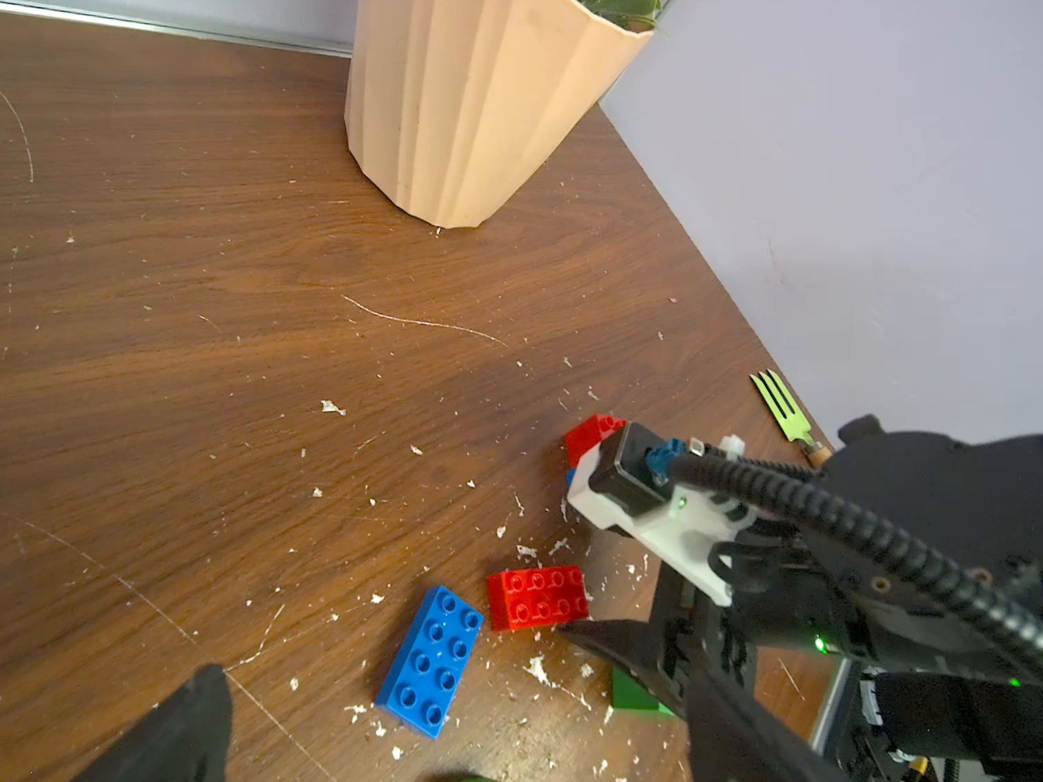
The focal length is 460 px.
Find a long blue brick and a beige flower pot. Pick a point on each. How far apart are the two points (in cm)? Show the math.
Long blue brick: pixel (422, 680), depth: about 23.8 cm
Beige flower pot: pixel (482, 59), depth: about 28.1 cm
Gap in the image plane: about 32.9 cm
Depth gap = 28.1 - 23.8 = 4.3 cm
Distance = sqrt(gap in the image plane^2 + depth gap^2) = sqrt(32.9^2 + 4.3^2) = 33.2 cm
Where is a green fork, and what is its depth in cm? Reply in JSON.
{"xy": [781, 404], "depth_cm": 59.5}
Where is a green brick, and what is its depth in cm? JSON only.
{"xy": [629, 702], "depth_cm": 30.0}
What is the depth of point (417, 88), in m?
0.311
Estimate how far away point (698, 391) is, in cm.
52.5
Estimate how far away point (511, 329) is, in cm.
41.2
